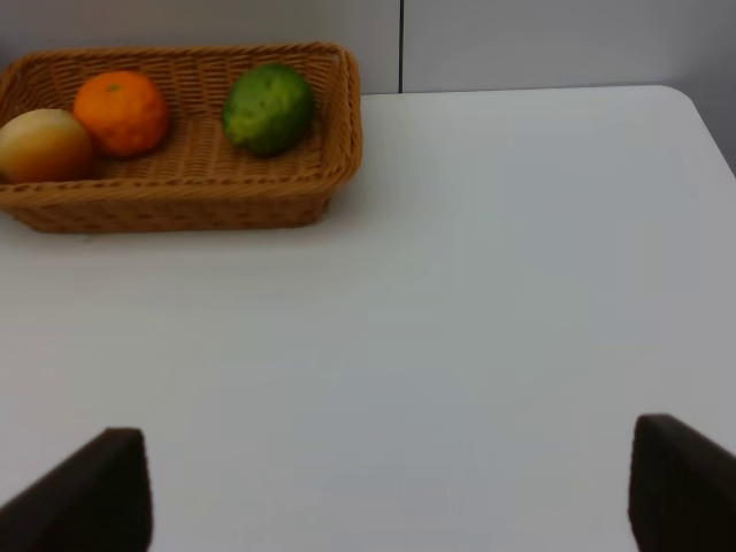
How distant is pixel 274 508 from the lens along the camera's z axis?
1.279ft

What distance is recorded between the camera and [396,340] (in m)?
0.473

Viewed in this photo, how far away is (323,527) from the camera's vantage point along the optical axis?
38.2cm

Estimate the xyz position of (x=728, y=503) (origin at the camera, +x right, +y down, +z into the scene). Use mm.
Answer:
(52, 32, 99)

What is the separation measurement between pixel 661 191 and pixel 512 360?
0.231 meters

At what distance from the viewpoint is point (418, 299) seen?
1.641ft

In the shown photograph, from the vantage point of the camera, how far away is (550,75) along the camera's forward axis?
0.685 m

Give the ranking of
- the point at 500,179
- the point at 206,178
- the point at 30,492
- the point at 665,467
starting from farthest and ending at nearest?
the point at 500,179 > the point at 206,178 > the point at 665,467 > the point at 30,492

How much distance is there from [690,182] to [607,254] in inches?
4.94

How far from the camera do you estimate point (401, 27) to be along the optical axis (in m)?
0.642

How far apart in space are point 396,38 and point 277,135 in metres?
0.166

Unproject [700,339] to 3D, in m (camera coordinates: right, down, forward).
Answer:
(0.226, 0.040, 0.471)

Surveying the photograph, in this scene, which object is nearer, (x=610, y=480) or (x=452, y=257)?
(x=610, y=480)

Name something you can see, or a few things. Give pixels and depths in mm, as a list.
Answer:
- grey panelled wall (552, 39): 657 mm

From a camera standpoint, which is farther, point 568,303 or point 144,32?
point 144,32

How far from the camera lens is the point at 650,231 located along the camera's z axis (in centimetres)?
54.8

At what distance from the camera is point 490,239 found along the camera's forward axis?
544 mm

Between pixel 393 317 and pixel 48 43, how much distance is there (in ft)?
1.365
